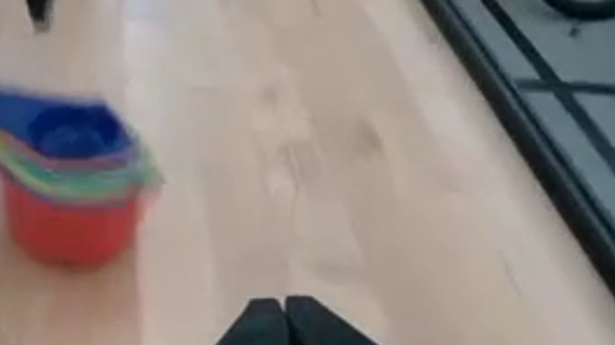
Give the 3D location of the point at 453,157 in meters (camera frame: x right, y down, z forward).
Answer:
(0.105, -0.011, 0.580)

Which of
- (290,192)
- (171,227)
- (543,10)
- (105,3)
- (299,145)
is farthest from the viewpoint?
(543,10)

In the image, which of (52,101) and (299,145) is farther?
(299,145)

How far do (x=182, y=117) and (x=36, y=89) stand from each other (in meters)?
0.109

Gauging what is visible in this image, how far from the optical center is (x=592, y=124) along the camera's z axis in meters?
2.454

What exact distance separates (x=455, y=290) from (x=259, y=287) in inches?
4.85

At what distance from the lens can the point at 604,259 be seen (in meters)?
0.511

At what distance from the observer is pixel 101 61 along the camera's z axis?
572mm

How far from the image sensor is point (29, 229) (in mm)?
390

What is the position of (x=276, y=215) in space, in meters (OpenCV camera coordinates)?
(-0.022, 0.028, 0.485)

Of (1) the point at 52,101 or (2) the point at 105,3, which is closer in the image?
(1) the point at 52,101

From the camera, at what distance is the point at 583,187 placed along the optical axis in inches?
21.99

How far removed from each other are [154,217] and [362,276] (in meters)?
0.132

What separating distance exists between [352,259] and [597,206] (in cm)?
18.7

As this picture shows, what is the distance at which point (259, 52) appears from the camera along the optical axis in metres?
0.634

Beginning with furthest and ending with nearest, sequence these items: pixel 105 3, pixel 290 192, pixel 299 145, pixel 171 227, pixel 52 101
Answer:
pixel 105 3 > pixel 299 145 > pixel 290 192 > pixel 171 227 > pixel 52 101

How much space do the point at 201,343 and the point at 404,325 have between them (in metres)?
0.121

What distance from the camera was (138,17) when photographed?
24.93 inches

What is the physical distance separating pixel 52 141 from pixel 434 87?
1.185ft

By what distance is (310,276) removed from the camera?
45.1 centimetres

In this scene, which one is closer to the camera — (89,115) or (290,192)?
(89,115)

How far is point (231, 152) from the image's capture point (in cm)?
52.2

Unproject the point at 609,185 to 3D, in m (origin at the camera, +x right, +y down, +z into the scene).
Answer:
(0.825, 0.038, 2.214)
